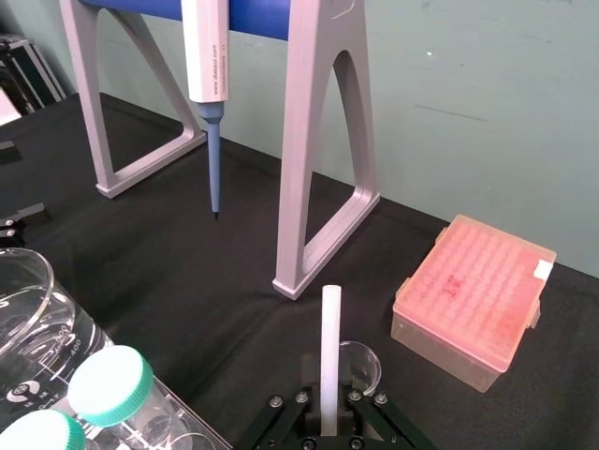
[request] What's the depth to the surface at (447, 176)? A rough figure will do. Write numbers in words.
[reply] Sixty-eight centimetres
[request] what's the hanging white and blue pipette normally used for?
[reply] it's used to draw up and dispense small, measured amounts of liquid.
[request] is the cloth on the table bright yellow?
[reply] no, it's black.
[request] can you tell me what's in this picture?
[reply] a pipette hangs from a stand on a black-covered table, with a pink-lidded box, clear glassware, green-capped bottles and a black gripper holding a white stick around it.
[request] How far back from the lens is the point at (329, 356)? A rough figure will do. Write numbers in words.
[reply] Fifteen centimetres
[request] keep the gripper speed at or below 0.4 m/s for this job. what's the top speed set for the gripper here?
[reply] the top gripper speed is 0.4 m/s.
